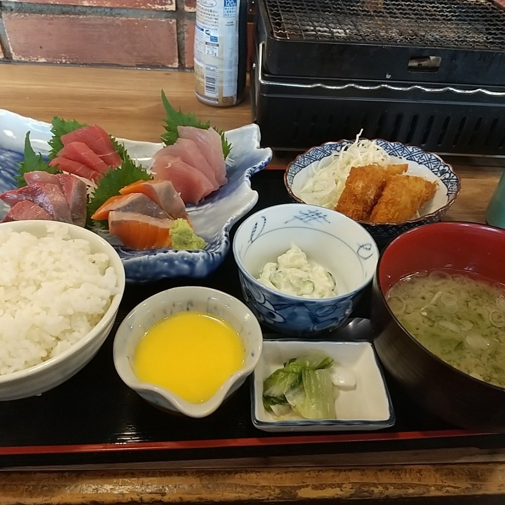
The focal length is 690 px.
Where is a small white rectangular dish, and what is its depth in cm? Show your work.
Pixel: (347, 400)
Opposite edges: (253, 378), (389, 395)
Apparent size = √((389 - 253)² + (395 - 378)²) = 137 px
True size ≈ 8.7 cm
Depth = focal length × true size / apparent size = 690 × 8.7 / 137 = 43.8 cm
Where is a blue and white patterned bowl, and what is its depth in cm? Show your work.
Pixel: (402, 155)
Opposite edges: (287, 166), (458, 193)
Apparent size = √((458 - 287)² + (193 - 166)²) = 173 px
True size ≈ 14.1 cm
Depth = focal length × true size / apparent size = 690 × 14.1 / 173 = 56.2 cm
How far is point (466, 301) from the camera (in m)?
0.473
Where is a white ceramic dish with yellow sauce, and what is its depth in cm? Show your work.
Pixel: (176, 306)
Opposite edges: (114, 361), (258, 324)
Apparent size = √((258 - 114)² + (361 - 324)²) = 149 px
True size ≈ 9.5 cm
Depth = focal length × true size / apparent size = 690 × 9.5 / 149 = 44.0 cm
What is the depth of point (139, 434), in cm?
42.4
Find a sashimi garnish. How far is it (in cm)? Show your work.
Pixel: (113, 188)
Opposite edges: (86, 225), (135, 164)
Apparent size = √((135 - 86)² + (225 - 164)²) = 78 px
True size ≈ 6.1 cm
Depth = focal length × true size / apparent size = 690 × 6.1 / 78 = 54.0 cm
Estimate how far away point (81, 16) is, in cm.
73.1
